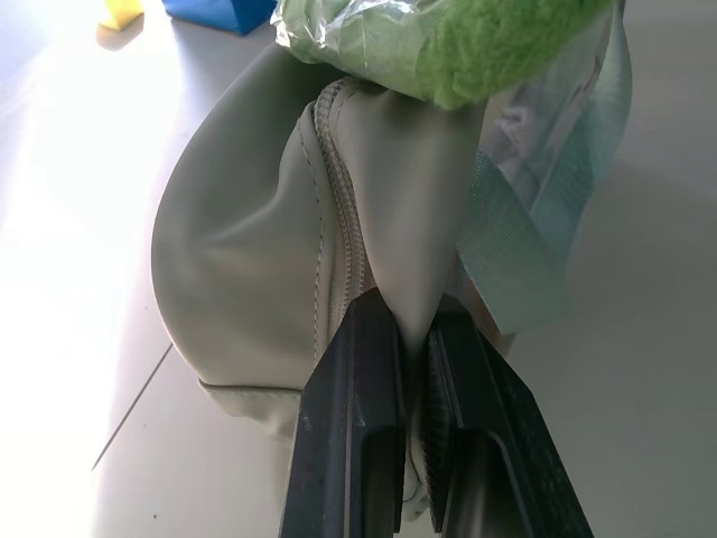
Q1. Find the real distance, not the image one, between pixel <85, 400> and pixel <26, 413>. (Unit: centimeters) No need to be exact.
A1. Approx. 4 centimeters

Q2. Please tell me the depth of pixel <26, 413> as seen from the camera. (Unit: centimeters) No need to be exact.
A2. Approx. 25 centimeters

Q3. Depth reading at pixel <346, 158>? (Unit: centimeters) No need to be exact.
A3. Approx. 9 centimeters

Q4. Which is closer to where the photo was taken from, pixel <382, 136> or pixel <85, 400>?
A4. Pixel <382, 136>

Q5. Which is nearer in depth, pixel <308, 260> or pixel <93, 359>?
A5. Pixel <308, 260>

